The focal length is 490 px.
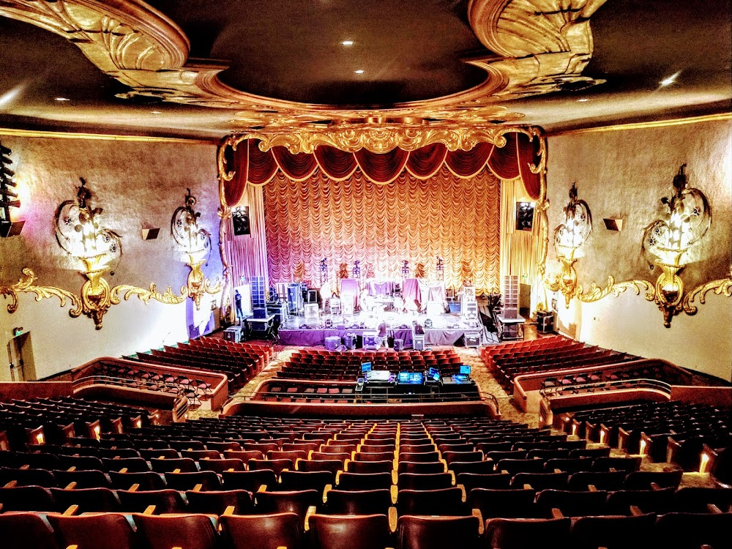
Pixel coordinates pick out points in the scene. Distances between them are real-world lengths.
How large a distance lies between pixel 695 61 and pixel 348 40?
4.96 meters

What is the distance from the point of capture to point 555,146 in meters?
15.8

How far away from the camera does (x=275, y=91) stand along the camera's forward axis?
9203 mm

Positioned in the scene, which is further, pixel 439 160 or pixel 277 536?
pixel 439 160

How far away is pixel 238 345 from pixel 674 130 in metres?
13.5

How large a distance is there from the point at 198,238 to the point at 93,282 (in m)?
3.98

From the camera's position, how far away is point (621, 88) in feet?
29.1

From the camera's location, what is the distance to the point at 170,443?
659 centimetres

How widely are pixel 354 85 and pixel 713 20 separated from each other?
5476mm

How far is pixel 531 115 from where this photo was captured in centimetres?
1296

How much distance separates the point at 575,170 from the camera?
49.9 feet

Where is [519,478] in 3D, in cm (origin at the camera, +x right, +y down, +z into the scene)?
(145, 192, 459)

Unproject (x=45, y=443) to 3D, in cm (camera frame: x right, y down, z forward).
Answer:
(-413, 218, 626)

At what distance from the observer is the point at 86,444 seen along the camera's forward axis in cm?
658

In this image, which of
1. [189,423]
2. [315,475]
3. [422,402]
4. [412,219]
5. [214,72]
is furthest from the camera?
[412,219]

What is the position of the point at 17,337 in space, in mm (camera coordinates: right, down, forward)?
(-8796, 1578, 12273)

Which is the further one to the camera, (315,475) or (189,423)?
(189,423)

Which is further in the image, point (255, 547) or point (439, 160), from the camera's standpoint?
point (439, 160)

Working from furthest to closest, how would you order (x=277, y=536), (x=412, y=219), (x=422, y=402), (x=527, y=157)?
(x=412, y=219) → (x=527, y=157) → (x=422, y=402) → (x=277, y=536)

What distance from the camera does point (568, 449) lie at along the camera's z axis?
6246 millimetres

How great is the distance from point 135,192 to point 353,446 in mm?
11743

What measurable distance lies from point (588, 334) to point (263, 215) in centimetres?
1306

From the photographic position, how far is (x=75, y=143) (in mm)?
13047
